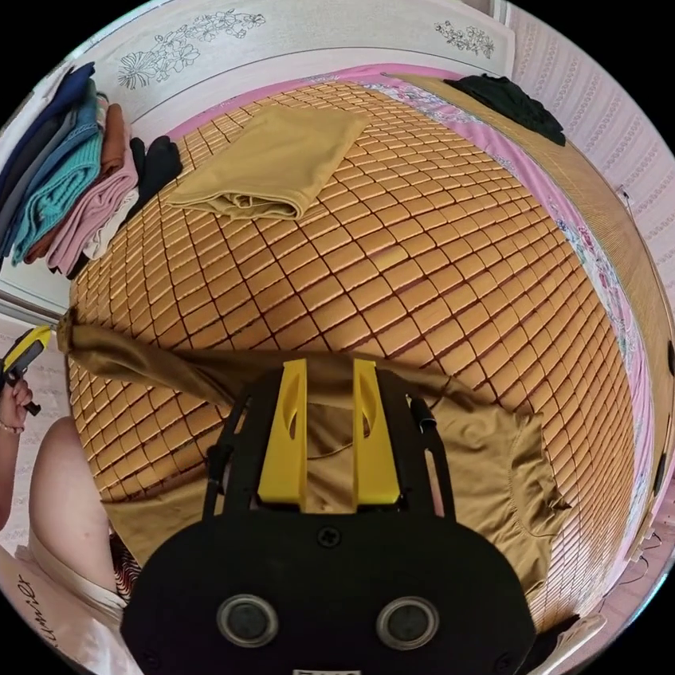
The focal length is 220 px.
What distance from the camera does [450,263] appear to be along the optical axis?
20.4 cm

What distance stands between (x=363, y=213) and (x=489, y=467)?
282 millimetres

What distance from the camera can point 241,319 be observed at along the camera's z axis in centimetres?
19.6

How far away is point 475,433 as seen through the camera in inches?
6.56

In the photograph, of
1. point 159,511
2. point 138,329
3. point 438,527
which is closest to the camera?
point 438,527

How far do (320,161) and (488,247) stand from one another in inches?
8.56

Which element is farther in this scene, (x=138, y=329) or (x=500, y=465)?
(x=138, y=329)

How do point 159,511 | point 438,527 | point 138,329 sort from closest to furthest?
1. point 438,527
2. point 159,511
3. point 138,329

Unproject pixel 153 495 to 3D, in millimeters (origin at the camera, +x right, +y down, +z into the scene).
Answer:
(-200, 164, 150)

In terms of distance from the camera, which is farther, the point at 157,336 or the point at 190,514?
the point at 157,336

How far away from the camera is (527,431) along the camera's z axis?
0.16 m

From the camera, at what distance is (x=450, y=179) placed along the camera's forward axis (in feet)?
0.78

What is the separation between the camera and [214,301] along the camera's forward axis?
0.20 m

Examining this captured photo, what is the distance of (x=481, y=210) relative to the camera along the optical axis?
8.88 inches

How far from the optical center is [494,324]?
188mm

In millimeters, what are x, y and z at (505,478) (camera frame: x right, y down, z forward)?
(168, 132, 153)

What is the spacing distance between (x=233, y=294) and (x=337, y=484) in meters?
0.20

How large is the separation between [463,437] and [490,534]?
0.404 feet

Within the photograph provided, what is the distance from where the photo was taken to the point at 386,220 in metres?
0.22

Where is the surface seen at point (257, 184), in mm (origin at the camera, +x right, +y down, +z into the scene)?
(-86, -170, 206)

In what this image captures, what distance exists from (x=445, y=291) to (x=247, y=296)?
18.6 cm

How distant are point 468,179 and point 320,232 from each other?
23.4 cm
